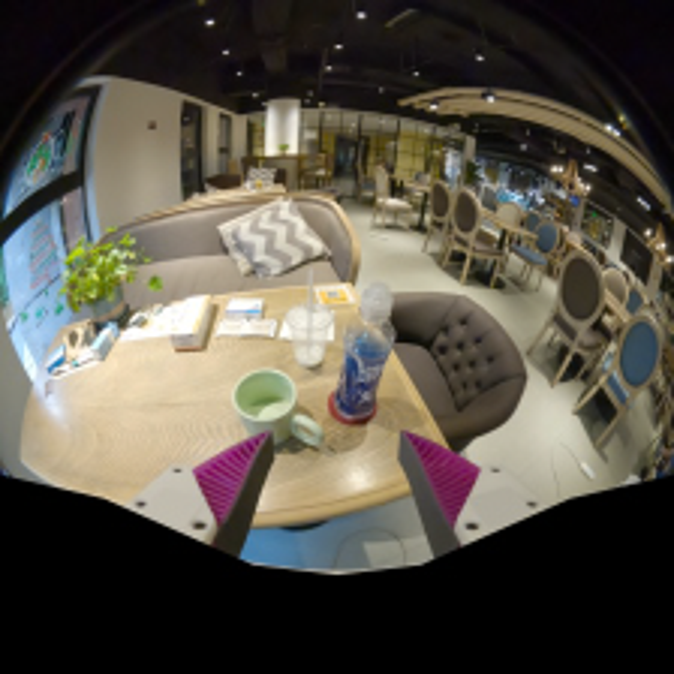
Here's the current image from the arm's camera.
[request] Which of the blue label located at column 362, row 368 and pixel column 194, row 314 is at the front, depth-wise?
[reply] the blue label located at column 362, row 368
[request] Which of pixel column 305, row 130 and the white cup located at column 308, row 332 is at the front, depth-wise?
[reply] the white cup located at column 308, row 332
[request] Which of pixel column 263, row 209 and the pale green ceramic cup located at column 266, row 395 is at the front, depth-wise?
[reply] the pale green ceramic cup located at column 266, row 395
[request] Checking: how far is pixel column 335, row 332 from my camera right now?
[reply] 63.2 cm
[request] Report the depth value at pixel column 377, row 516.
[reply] 86.8 cm
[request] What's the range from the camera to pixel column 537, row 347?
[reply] 177.8 cm
